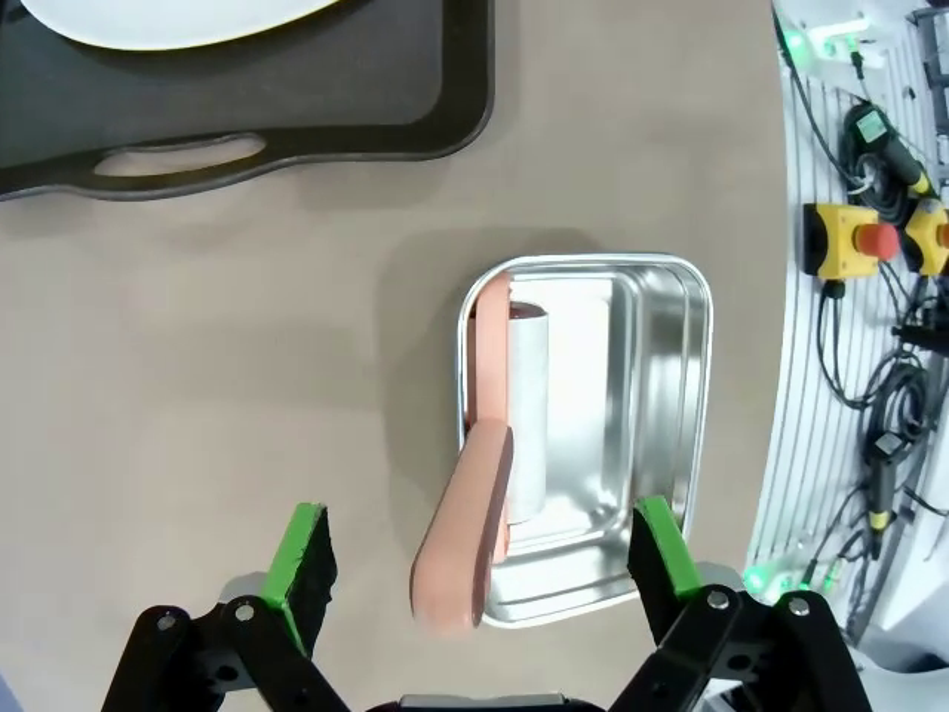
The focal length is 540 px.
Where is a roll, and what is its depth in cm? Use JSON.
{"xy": [528, 319], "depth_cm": 23.1}
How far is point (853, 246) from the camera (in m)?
0.453
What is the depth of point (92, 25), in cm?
16.7
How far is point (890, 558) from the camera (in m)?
0.714
